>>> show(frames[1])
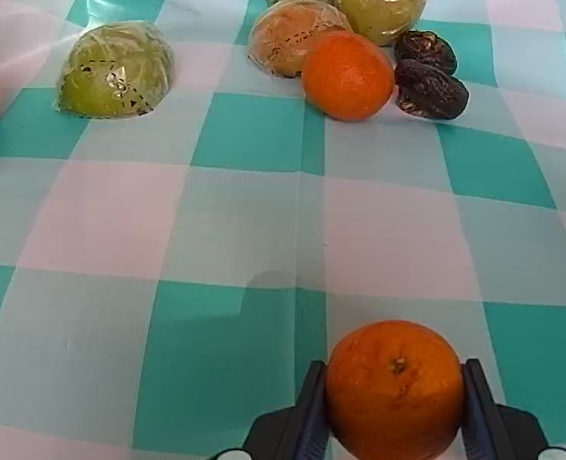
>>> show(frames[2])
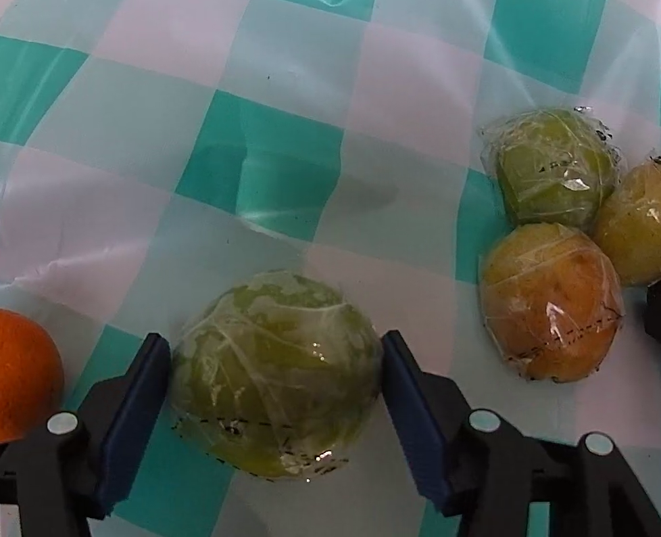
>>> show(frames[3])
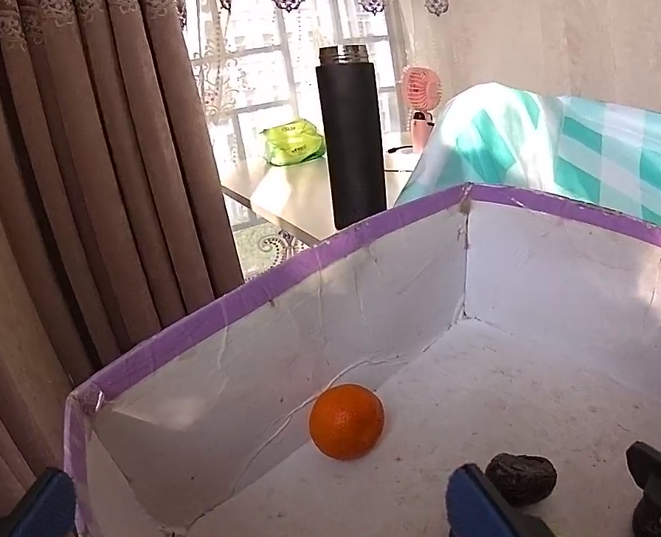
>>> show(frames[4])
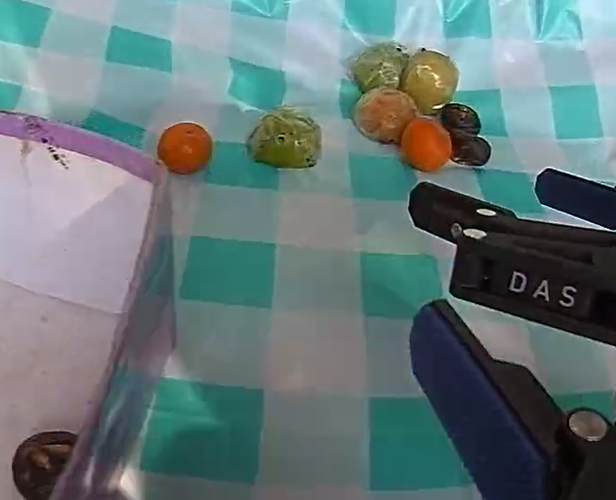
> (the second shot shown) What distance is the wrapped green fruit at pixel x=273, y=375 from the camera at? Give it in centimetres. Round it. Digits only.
9
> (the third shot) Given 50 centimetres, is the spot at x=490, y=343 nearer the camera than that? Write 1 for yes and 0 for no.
1
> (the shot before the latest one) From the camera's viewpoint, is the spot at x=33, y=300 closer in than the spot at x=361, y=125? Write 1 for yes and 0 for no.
0
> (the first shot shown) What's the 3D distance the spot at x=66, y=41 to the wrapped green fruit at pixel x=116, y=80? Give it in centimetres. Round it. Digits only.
9
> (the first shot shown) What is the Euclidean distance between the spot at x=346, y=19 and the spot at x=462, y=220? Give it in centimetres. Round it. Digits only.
15
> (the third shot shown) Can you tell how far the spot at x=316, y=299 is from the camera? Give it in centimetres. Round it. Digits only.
26
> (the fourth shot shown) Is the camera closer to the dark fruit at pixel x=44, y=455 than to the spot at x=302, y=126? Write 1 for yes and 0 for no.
1
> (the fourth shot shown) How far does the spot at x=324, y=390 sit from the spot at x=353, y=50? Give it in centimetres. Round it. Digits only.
36
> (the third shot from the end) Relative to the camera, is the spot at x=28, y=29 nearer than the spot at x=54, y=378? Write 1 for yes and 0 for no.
0
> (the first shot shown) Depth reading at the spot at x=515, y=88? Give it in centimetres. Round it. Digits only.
27
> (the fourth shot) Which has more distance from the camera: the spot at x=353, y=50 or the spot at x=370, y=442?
spot at x=353, y=50
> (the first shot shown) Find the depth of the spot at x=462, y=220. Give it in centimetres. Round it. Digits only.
18
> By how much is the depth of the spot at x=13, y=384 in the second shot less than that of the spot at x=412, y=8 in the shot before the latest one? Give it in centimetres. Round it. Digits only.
100
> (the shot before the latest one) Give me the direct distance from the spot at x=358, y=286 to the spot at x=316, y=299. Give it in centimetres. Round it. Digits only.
3
